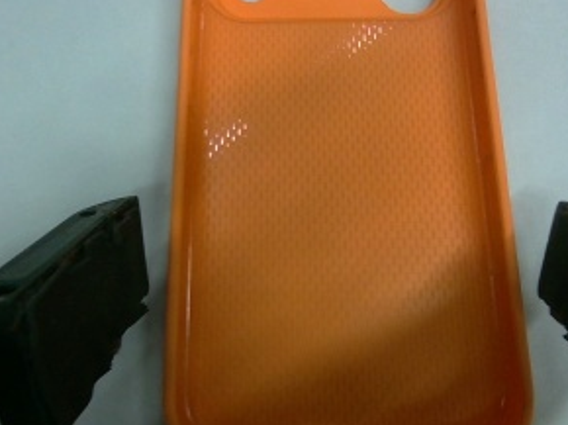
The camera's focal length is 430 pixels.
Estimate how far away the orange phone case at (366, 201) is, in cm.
10.1
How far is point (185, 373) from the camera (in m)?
0.094
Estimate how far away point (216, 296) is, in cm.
9.8
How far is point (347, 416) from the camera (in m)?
0.092
